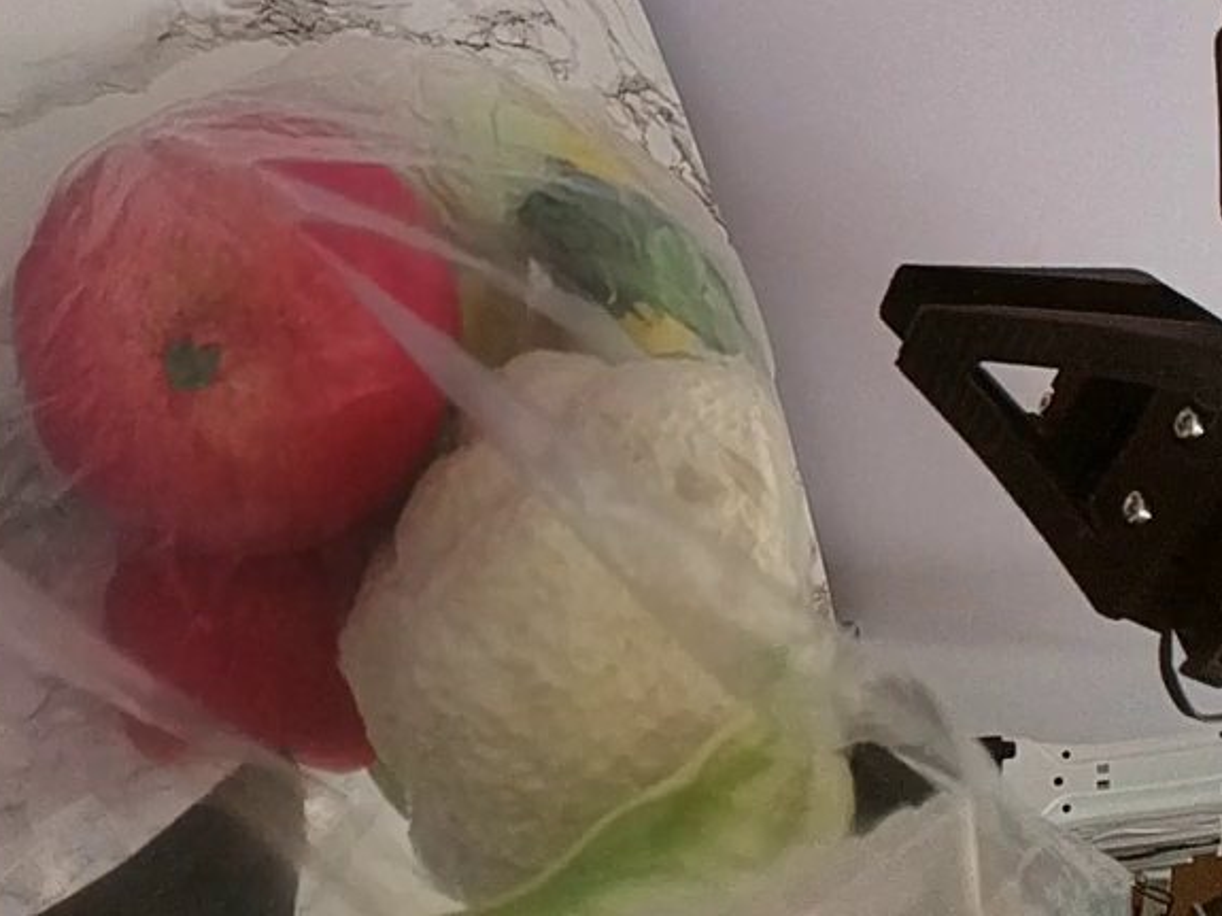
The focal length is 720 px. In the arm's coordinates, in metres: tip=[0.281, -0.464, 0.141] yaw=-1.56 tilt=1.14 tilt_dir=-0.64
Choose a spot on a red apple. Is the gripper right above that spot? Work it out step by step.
Red apple: at (215, 385)
Going straight down, the gripper lands at: (568, 793)
Offset right in the picture ≈ -0.038 m
Offset up in the picture ≈ 0.065 m
Picture right, in the arm's axes = (cos(yaw), sin(yaw)) = (cos(-1.56), sin(-1.56)) = (0.011, -1.000)
Picture up, in the arm's axes = (-sin(yaw), cos(yaw)) = (1.000, 0.011)
Move = offset right * picture right + offset up * picture up = -0.038 * (0.011, -1.000) + 0.065 * (1.000, 0.011) = (0.065, 0.039) m
New position = tip + move = (0.281, -0.464) + (0.065, 0.039) = (0.346, -0.425) m
Distance to move = sqrt(0.065^2 + 0.039^2) = 0.076 m
Lined up (within 0.02 m)? 0.076 >= 0.02, so no
